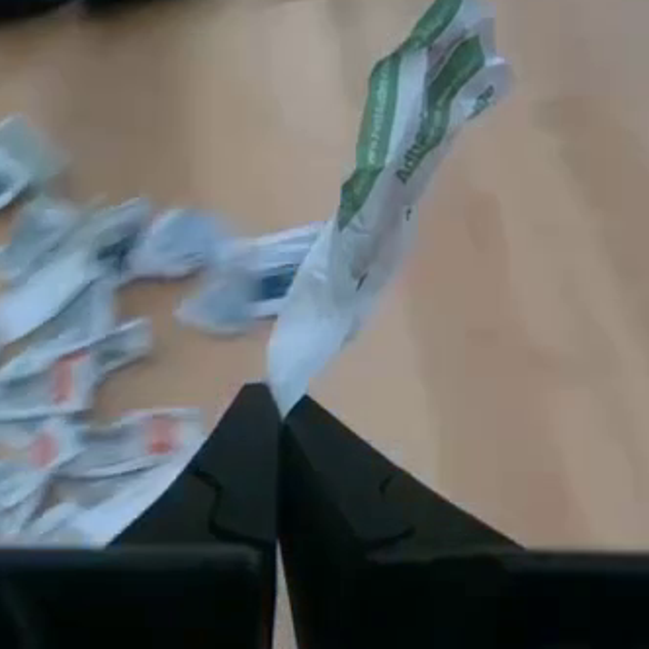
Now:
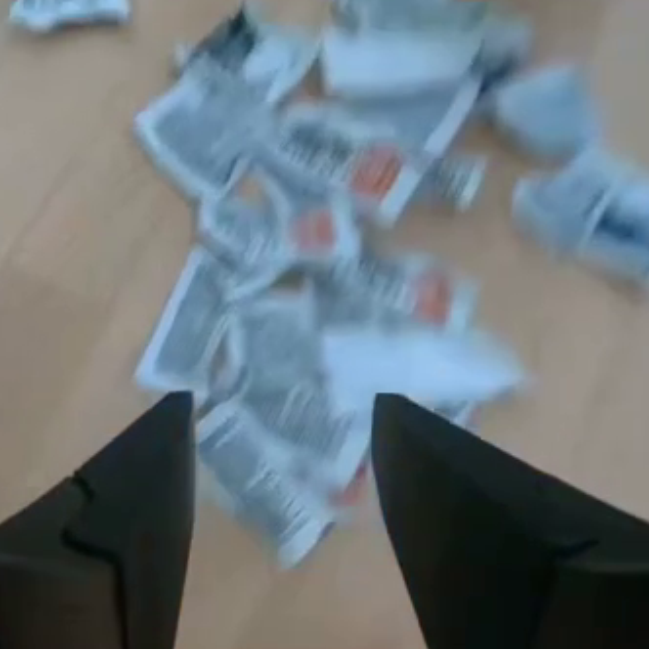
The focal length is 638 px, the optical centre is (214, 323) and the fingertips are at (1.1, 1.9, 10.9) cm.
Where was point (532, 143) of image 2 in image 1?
[174, 271]
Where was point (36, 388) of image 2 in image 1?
out of view
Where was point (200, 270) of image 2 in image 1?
out of view
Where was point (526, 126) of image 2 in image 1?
[162, 263]
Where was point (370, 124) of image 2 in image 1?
[53, 342]
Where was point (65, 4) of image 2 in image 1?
out of view
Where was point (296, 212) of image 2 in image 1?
[32, 439]
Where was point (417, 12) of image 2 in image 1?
[53, 246]
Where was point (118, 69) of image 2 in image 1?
out of view
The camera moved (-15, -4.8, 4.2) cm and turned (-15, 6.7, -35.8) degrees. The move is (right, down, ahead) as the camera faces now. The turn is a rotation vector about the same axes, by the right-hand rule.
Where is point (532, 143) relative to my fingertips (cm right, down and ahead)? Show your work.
Same point in image 1: (174, 271)
Lens distortion: small
With the camera's turn undone = (174, 271) rotated by (15, -6.7, 35.8) degrees = (192, 66)
Shift in x = 192 − 532 = -340 px
Pixels from centre = 192 − 214 = -22 px
Depth = (focal length × move right − pixels from centre × move ahead) ÷ shift = (638 × (-15) − (-22) × 4.2) ÷ (-340) = (-9570 − (-92.4)) ÷ (-340) = -9477.6 ÷ (-340) = 27.9 cm
Right of the camera ≈ 14.1 cm
Down from the camera ≈ -7.9 cm
Offset = (right, down, depth) − fingertips = (14.1, -7.9, 27.9) − (1.1, 1.9, 10.9) = (13.0, -9.8, 17.0) cm
Would closing now pinch that exact spot? no
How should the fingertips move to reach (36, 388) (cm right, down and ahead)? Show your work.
Same point in image 1: out of view, so can't triangulate
Depth ≈ 23.5 cm
Right of the camera = (x − centre x) × depth ÷ focal length = (36 − 214) × 23.5 ÷ 638 = -6.6 cm
Down from the camera = (y − centre y) × depth ÷ focal length = (388 − 323) × 23.5 ÷ 638 = 2.4 cm
Offset = (right, down, depth) − fingertips = (-6.6, 2.4, 23.5) − (1.1, 1.9, 10.9) = (-7.7, 0.5, 12.6) cm
Would closing now pinch that exact spot? no
